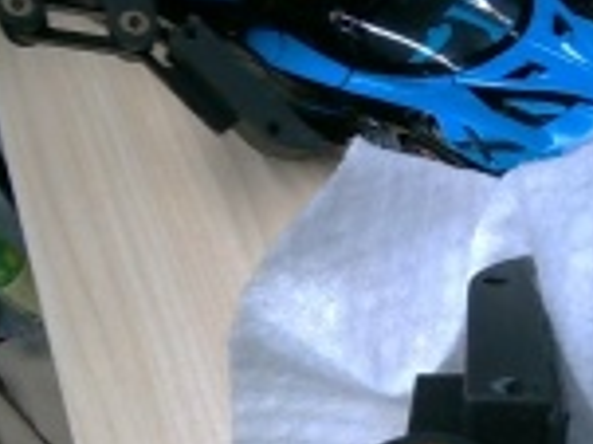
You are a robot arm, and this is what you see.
Seen from the camera, which is farther off, the surface at 375,288 or the surface at 308,151?
a) the surface at 375,288
b) the surface at 308,151
Answer: b)
How much more distant than the surface at 536,182 is the surface at 143,257?
a) 123 millimeters
b) 257 millimeters
Answer: a)
Which is at a greater distance from the camera, the crumpled white wipe at 378,304 or the surface at 492,92?
a) the crumpled white wipe at 378,304
b) the surface at 492,92
Answer: b)
